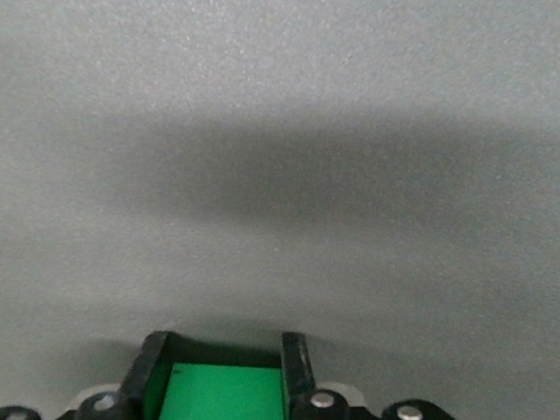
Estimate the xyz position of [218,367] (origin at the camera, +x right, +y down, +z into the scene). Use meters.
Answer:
(-0.019, 0.048, 0.153)

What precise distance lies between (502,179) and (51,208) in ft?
0.404

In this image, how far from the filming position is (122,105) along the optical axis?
13.0 centimetres

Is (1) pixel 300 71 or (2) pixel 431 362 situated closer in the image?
(1) pixel 300 71

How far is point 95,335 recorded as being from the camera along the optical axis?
0.149 m

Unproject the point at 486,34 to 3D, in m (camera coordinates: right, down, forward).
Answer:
(0.051, -0.043, 0.124)

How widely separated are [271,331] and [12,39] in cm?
10.7

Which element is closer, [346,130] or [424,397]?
[346,130]

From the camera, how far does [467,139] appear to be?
132 mm

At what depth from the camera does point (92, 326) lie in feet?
0.487

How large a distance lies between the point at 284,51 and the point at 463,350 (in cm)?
9.9

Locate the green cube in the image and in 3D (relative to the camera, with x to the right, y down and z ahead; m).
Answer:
[219,418], at (-0.016, 0.055, 0.134)

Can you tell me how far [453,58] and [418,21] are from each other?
0.013m

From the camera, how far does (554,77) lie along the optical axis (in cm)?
12.7

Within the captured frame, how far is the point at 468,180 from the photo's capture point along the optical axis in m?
0.135

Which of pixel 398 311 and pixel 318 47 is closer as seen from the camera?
pixel 318 47

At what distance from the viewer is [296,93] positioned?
0.129 meters

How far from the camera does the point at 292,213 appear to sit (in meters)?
0.138
